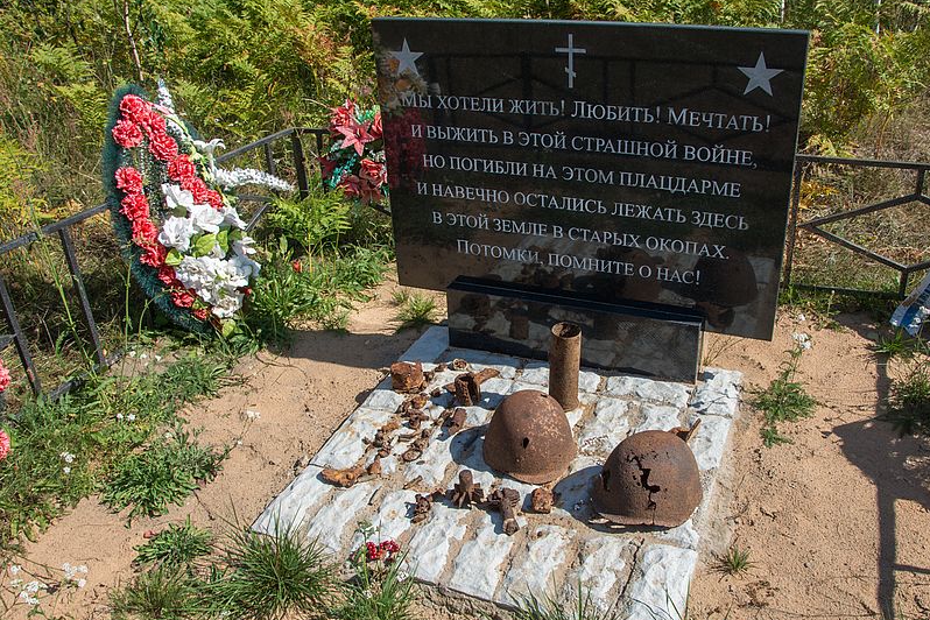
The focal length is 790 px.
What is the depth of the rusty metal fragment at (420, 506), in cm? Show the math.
Opposite edges: (423, 494), (419, 523)
Real size ~ 14.0 cm
Size in the image = sqrt((423 - 419)**2 + (523 - 494)**2) = 29 px
Distance = focal length * real size / size in the image = 790 * 14.0 / 29 = 381.4 cm
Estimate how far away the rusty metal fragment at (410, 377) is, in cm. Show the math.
Opposite edges: (389, 377), (425, 377)
Real size ~ 21.3 cm
Size in the image = 425 - 389 = 36 px
Distance = focal length * real size / size in the image = 790 * 21.3 / 36 = 467.4 cm
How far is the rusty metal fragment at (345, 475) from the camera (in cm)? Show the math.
Opposite edges: (320, 476), (365, 472)
Real size ~ 23.0 cm
Size in the image = sqrt((365 - 320)**2 + (476 - 472)**2) = 45 px
Distance = focal length * real size / size in the image = 790 * 23.0 / 45 = 403.8 cm
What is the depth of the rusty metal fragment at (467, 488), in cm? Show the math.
Opposite edges: (466, 468), (466, 507)
Real size ~ 18.5 cm
Size in the image = 507 - 468 = 39 px
Distance = focal length * real size / size in the image = 790 * 18.5 / 39 = 374.7 cm
